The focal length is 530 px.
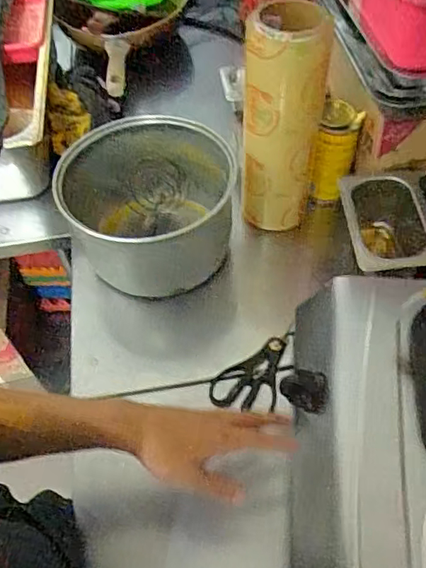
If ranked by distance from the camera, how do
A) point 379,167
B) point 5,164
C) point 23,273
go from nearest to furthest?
point 379,167 < point 5,164 < point 23,273

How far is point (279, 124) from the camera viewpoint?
68.7 centimetres

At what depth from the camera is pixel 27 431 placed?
18.09 inches

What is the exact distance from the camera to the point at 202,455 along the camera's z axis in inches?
19.11

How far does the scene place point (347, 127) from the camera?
774 millimetres

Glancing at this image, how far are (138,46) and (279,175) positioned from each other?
52.3 cm

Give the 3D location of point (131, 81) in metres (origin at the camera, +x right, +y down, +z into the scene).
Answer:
(-0.168, -0.419, 1.107)

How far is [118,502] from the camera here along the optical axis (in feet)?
2.216

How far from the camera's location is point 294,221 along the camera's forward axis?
0.808m

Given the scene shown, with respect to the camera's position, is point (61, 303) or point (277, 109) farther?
point (61, 303)

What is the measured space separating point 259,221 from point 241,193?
0.053m

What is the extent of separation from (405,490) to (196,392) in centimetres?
28.2

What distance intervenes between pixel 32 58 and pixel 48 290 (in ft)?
2.414

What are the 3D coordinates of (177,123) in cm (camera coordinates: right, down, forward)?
(-5.3, -23.9, 79.8)

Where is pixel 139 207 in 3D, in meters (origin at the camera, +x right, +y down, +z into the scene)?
(-0.118, -0.123, 0.856)

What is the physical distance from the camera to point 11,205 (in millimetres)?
910

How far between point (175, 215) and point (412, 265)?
38.0 centimetres

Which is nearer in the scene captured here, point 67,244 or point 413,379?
point 413,379

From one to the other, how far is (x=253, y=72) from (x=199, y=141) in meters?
0.166

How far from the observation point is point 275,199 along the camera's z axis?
78.9 centimetres

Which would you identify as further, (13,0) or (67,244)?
(13,0)

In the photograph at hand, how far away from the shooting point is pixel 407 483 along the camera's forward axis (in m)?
0.498

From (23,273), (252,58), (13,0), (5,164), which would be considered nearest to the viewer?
(252,58)
